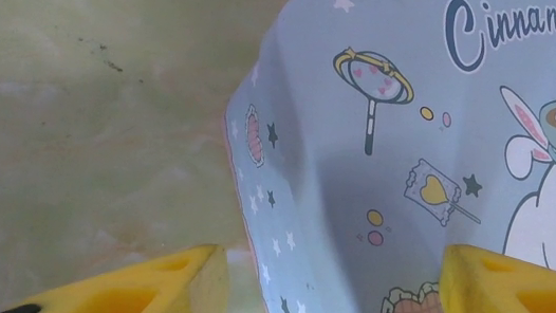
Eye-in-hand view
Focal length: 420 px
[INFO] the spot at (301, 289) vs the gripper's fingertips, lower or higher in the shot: lower
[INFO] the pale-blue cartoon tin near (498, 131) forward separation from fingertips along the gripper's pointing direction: 0.03 metres
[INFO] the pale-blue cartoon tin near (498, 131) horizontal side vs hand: right
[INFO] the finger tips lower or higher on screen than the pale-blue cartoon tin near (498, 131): lower
